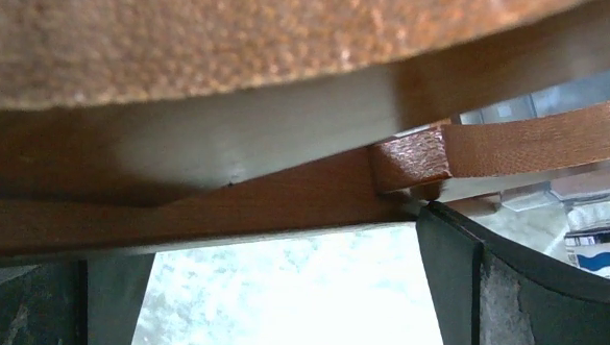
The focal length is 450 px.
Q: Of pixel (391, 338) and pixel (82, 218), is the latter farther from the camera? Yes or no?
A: no
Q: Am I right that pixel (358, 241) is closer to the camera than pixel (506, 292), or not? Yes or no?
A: no
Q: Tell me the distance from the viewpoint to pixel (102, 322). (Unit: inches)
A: It's about 4.4 inches away.
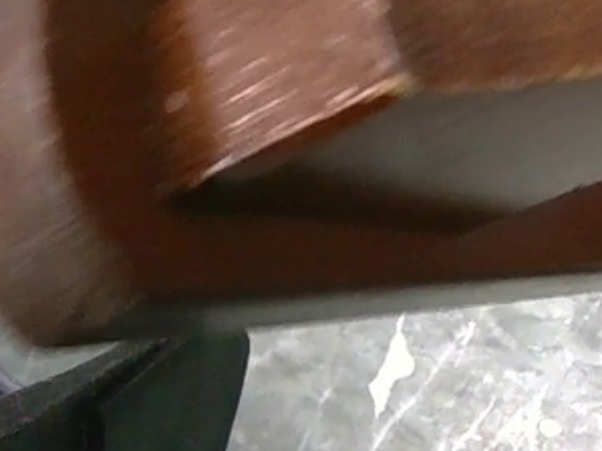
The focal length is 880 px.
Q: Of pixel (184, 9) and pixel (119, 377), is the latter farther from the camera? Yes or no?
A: yes
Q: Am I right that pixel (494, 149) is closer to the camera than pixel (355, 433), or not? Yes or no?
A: yes
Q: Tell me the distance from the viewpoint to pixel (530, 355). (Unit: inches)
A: It's about 13.3 inches away.
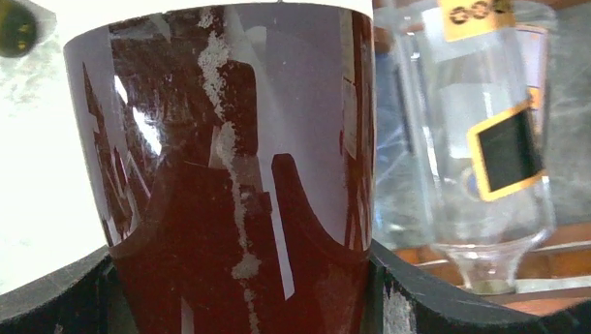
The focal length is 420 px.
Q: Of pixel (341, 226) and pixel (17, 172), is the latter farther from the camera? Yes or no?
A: yes
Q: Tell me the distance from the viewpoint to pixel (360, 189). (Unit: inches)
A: It's about 3.8 inches away.
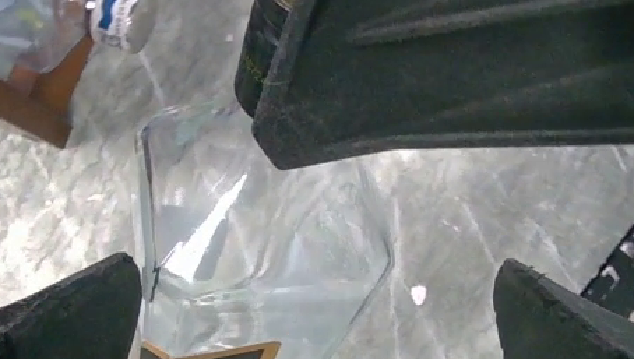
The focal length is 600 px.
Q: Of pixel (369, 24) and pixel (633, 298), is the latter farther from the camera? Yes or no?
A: yes
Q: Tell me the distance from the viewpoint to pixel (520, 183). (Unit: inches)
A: It's about 13.7 inches away.
